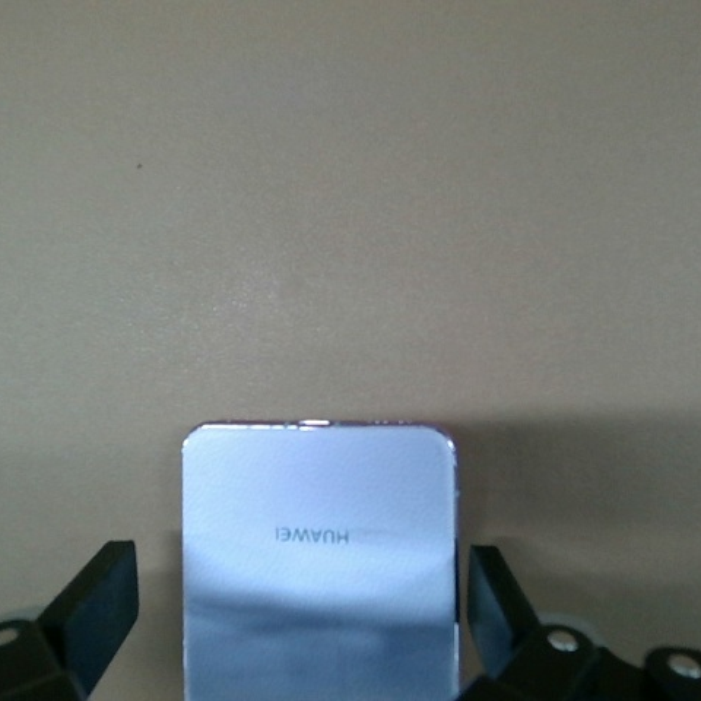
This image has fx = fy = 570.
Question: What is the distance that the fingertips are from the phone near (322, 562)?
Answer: 1.9 centimetres

